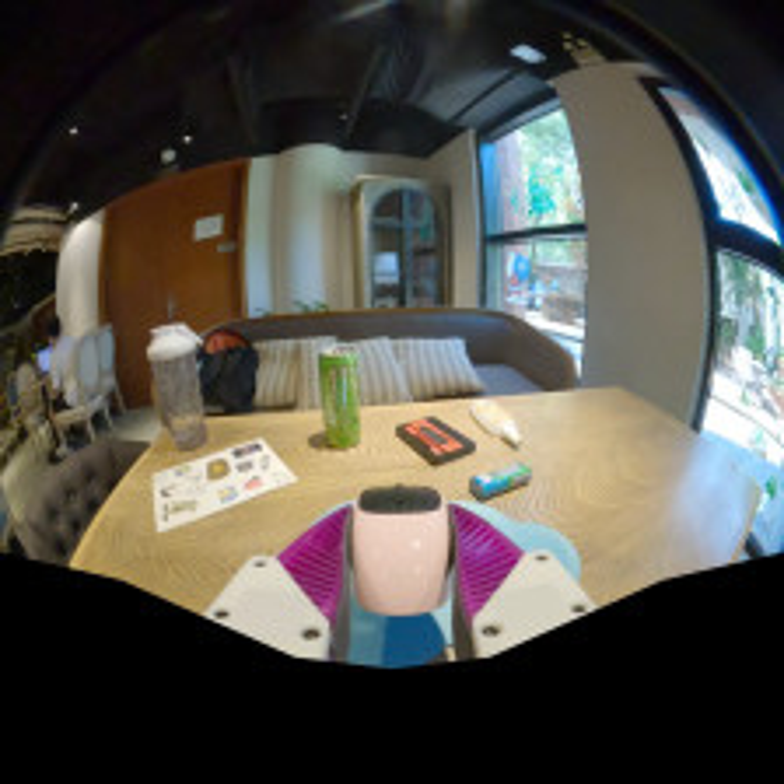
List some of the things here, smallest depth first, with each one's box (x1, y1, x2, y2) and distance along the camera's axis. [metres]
1. blue small packet: [469, 462, 532, 500]; 0.360 m
2. white sticker sheet: [150, 438, 298, 532]; 0.375 m
3. clear plastic shaker bottle: [147, 322, 206, 452]; 0.382 m
4. green can: [318, 343, 360, 448]; 0.427 m
5. black and red box: [396, 416, 476, 466]; 0.456 m
6. white plastic tube: [469, 399, 522, 448]; 0.540 m
7. striped pillow: [298, 336, 336, 410]; 1.148 m
8. black backpack: [200, 346, 259, 413]; 1.154 m
9. striped pillow: [350, 336, 413, 406]; 1.227 m
10. striped pillow: [396, 336, 486, 402]; 1.286 m
11. striped pillow: [256, 340, 298, 410]; 1.349 m
12. brown sofa: [203, 308, 578, 396]; 1.522 m
13. glass door cabinet: [354, 178, 452, 308]; 2.394 m

